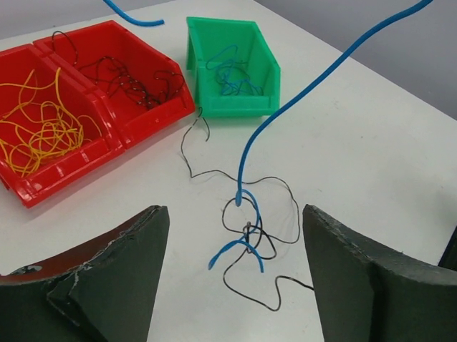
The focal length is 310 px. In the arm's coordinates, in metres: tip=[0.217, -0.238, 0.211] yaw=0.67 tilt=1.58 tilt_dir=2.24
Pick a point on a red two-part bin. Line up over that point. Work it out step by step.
Red two-part bin: at (118, 121)
Going straight down, the gripper lands at: (198, 323)
Gap right in the picture ~ -0.116 m
Gap up in the picture ~ 0.199 m
Picture right, in the arm's axes = (cos(yaw), sin(yaw)) = (cos(0.67), sin(0.67)) = (0.784, 0.621)
Picture up, in the arm's axes = (-sin(yaw), cos(yaw)) = (-0.621, 0.784)
Move = gap right * picture right + gap up * picture up = -0.116 * (0.784, 0.621) + 0.199 * (-0.621, 0.784) = (-0.215, 0.084) m
New position = tip + move = (0.217, -0.238) + (-0.215, 0.084) = (0.002, -0.154) m
Length of the move = sqrt((-0.215)**2 + 0.084**2) = 0.231 m
Lined up already (within 0.02 m)? 0.231 >= 0.02, so no
